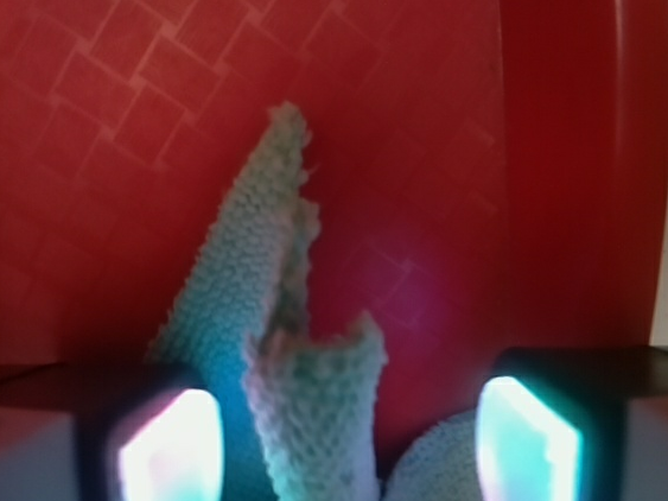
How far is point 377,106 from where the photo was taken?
0.192ft

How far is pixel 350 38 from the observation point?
0.055 m

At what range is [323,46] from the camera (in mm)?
55

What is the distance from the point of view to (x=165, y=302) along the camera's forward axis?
2.33 inches

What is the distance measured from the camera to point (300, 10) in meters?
0.053

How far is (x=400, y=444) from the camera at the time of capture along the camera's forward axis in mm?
73

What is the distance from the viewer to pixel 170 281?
59 mm
